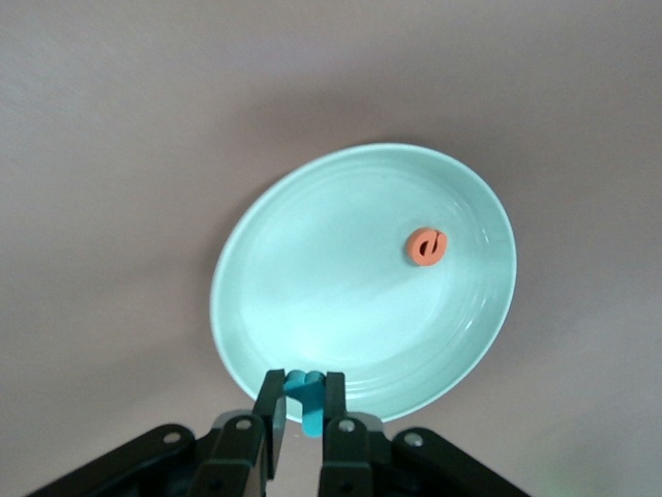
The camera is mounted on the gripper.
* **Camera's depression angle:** 65°
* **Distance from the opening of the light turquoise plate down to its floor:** 2.3 centimetres
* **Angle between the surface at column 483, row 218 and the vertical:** 44°
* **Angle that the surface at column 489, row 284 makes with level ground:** 39°
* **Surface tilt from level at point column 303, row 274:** 2°
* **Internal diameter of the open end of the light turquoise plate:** 18.5 centimetres
